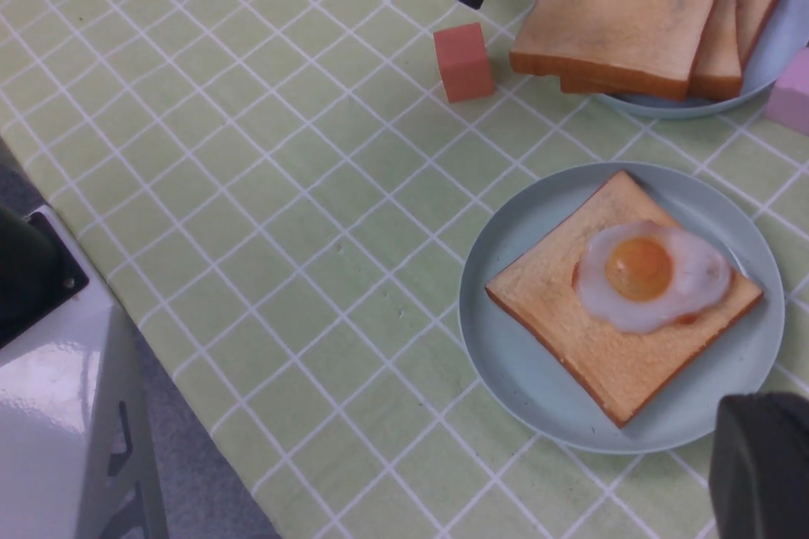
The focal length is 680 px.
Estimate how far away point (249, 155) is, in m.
0.505
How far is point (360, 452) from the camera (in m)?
0.394
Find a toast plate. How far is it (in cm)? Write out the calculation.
Pixel: (535, 390)
Opposite edges: (507, 410), (733, 203)
Size in pixels = √((733 - 507)² + (410 - 203)²) = 306 px
True size ≈ 18.4 cm
Depth = focal length × true size / size in pixels = 680 × 18.4 / 306 = 40.9 cm
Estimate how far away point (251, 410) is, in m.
0.415
